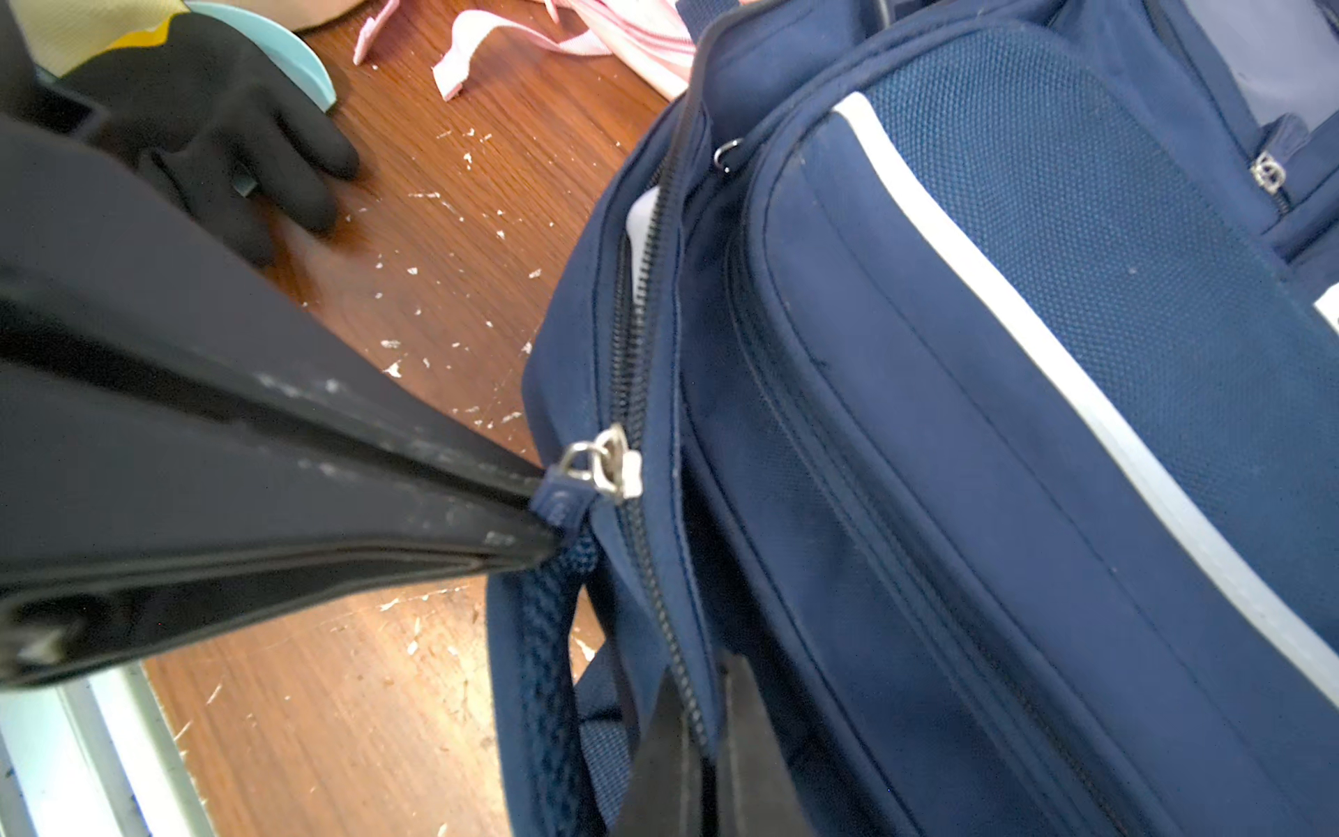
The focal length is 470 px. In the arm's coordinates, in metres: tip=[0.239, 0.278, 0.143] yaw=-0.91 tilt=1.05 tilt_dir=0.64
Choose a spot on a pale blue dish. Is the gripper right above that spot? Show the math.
Pale blue dish: at (304, 58)
Spot straight below the gripper: (668, 679)
Offset right in the image ≈ -0.214 m
Offset up in the image ≈ 0.298 m
Image right, in the arm's axes = (cos(yaw), sin(yaw)) = (cos(-0.91), sin(-0.91)) = (0.614, -0.790)
Image up, in the arm's axes = (-sin(yaw), cos(yaw)) = (0.790, 0.614)
Move = offset right × image right + offset up × image up = -0.214 × (0.614, -0.790) + 0.298 × (0.790, 0.614) = (0.104, 0.352) m
Target = tip + move = (0.239, 0.278) + (0.104, 0.352) = (0.343, 0.630) m
Length of the move = √(0.104² + 0.352²) = 0.367 m
Lined up (within 0.02 m)? 0.367 ≥ 0.02, so no
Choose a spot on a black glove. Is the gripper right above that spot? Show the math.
Black glove: at (217, 131)
Spot straight below the gripper: (668, 679)
Offset right in the image ≈ -0.230 m
Offset up in the image ≈ 0.228 m
Image right, in the arm's axes = (cos(yaw), sin(yaw)) = (cos(-0.91), sin(-0.91)) = (0.614, -0.790)
Image up, in the arm's axes = (-sin(yaw), cos(yaw)) = (0.790, 0.614)
Move = offset right × image right + offset up × image up = -0.230 × (0.614, -0.790) + 0.228 × (0.790, 0.614) = (0.039, 0.322) m
Target = tip + move = (0.239, 0.278) + (0.039, 0.322) = (0.278, 0.600) m
Length of the move = √(0.039² + 0.322²) = 0.324 m
Lined up (within 0.02 m)? 0.324 ≥ 0.02, so no
